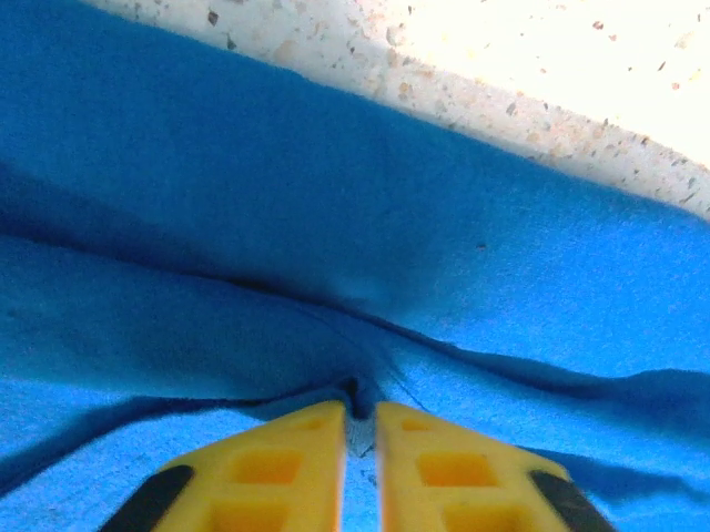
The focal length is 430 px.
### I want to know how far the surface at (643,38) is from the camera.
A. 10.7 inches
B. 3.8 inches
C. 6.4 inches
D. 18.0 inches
B

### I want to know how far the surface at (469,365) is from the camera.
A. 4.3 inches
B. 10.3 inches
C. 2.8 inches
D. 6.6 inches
A

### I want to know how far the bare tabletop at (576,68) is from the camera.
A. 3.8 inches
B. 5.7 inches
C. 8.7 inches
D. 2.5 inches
A

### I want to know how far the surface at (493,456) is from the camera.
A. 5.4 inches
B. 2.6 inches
B

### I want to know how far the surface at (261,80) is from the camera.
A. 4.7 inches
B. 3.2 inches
B

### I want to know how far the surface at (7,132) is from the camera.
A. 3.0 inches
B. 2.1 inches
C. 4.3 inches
A

